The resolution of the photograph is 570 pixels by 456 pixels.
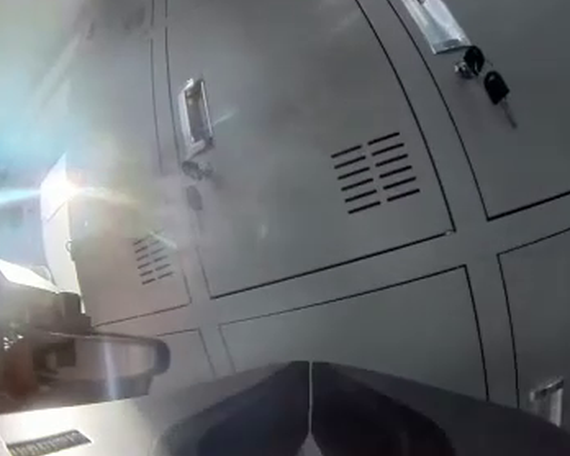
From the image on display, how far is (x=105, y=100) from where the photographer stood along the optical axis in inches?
14.34

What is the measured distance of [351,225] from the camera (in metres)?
0.198

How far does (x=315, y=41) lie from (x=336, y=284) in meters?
0.237

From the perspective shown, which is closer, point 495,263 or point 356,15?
point 495,263

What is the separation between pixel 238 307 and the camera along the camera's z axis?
23.8 cm

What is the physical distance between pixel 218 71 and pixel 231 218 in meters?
0.175

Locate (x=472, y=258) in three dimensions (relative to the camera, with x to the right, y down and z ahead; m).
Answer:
(0.144, 0.023, 0.158)

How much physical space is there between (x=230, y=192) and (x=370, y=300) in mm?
168

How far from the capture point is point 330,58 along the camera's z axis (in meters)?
0.210

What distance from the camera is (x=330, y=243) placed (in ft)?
0.673

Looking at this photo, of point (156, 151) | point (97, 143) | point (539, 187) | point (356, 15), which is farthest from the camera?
point (97, 143)

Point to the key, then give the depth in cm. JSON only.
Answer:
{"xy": [493, 87], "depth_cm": 14.7}

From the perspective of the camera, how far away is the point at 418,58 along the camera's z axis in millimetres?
177

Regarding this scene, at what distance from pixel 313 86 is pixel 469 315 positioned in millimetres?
243

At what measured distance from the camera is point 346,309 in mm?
196

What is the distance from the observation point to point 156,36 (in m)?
0.321

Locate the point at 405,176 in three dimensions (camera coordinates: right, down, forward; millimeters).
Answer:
(95, -42, 181)

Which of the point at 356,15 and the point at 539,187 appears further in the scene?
the point at 356,15
